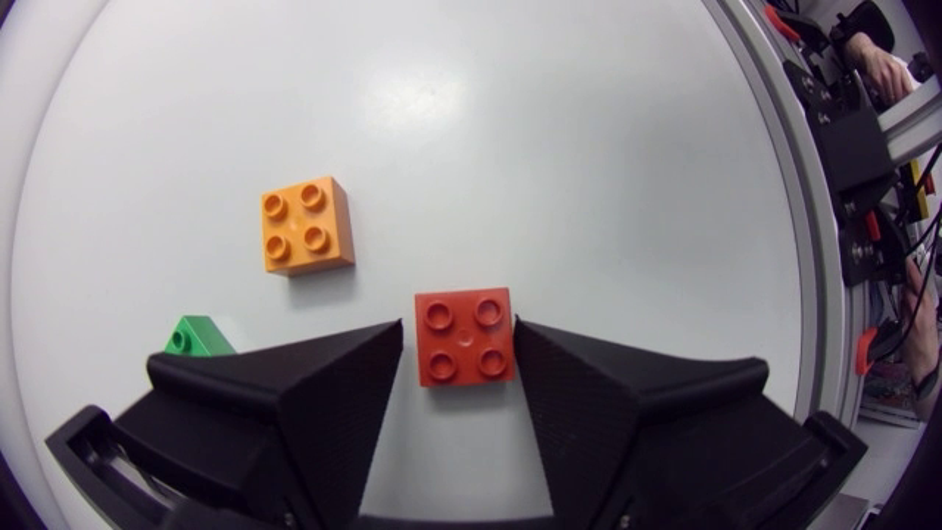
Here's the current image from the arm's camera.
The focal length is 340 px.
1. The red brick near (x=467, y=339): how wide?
0.035m.
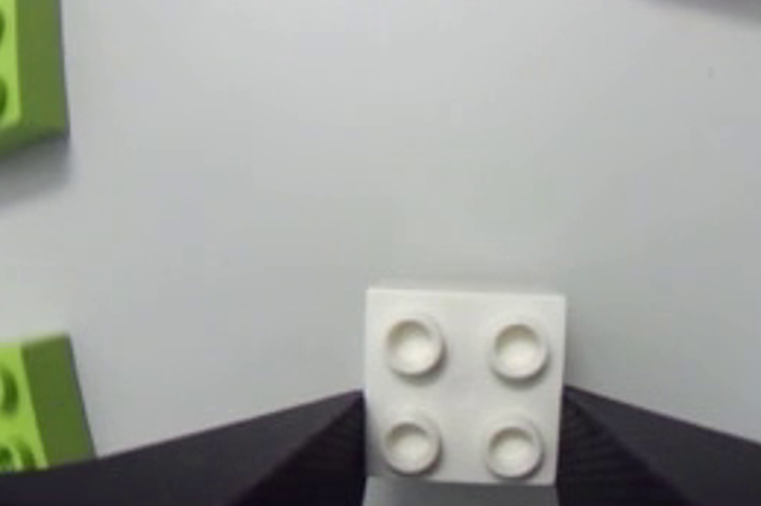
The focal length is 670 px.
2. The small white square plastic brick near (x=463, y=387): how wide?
0.034m.
